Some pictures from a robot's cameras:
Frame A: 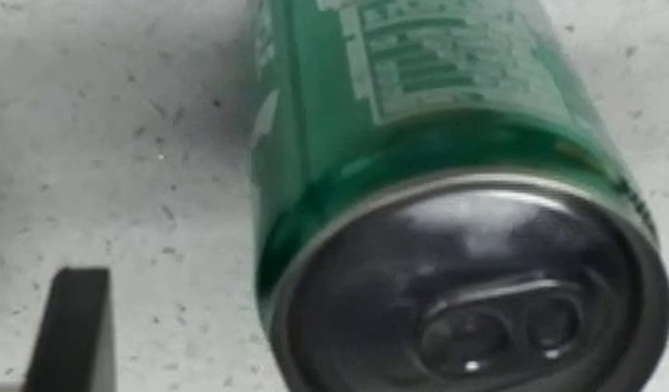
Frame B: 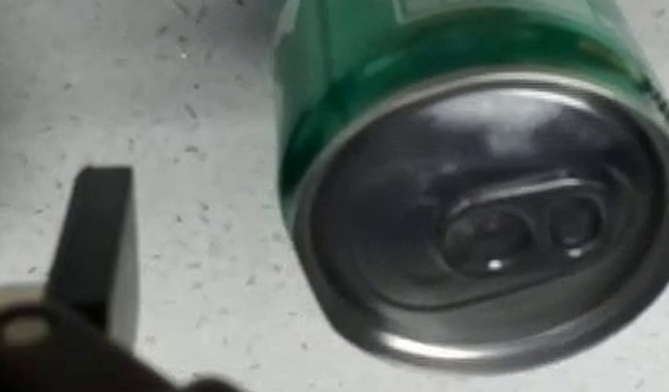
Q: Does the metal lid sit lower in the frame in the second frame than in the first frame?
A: no
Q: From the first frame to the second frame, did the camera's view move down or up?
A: down
